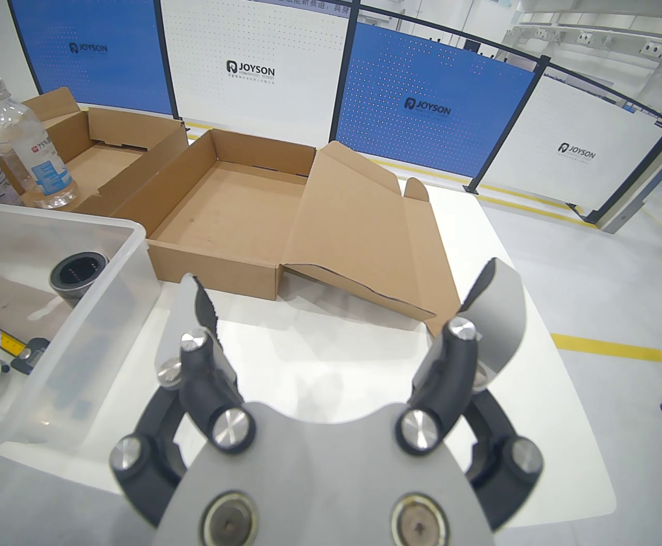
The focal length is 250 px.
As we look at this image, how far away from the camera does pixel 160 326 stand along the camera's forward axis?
10.72 inches

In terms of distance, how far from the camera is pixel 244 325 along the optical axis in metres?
0.289

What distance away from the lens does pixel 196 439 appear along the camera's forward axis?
21.0cm

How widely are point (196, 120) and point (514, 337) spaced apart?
2.958 m

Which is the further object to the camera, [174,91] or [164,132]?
[174,91]

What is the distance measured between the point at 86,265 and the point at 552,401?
1.781 ft

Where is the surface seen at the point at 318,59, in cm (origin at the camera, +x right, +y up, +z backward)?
(-8.9, 160.1, -188.0)

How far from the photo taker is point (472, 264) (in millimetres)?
429

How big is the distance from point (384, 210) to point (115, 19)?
291.0 cm

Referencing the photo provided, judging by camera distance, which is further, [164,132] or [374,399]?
[164,132]

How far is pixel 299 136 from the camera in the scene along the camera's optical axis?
7.687 feet

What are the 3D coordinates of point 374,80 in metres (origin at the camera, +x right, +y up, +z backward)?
(0.359, 1.468, -1.940)

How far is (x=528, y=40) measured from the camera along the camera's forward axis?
2.043 meters

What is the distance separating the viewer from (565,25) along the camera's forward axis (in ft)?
6.379

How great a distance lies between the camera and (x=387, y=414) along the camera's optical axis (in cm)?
6.1

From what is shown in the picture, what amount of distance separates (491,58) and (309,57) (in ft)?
4.500

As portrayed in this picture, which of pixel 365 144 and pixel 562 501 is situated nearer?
pixel 562 501

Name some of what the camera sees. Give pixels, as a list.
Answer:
- clear tub [102,279]
